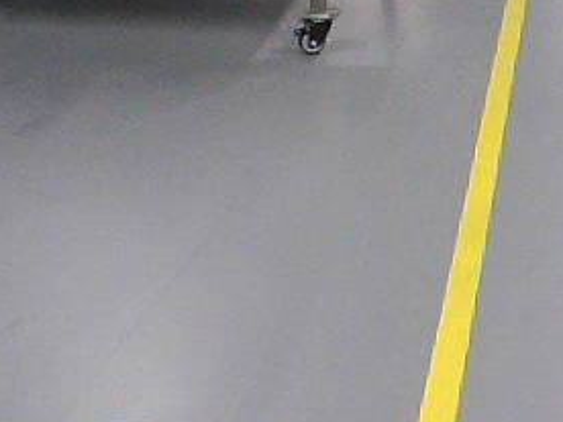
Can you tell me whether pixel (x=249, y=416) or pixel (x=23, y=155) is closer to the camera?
pixel (x=249, y=416)
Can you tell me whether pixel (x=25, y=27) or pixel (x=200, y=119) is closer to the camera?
pixel (x=200, y=119)
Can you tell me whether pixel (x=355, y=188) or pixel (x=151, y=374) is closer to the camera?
pixel (x=151, y=374)
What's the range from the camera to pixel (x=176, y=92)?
2.58 m
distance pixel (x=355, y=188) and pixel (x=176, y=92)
0.68 m
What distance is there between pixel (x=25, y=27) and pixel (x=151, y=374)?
1.67 m
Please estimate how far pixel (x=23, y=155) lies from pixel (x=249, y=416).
1.07 m
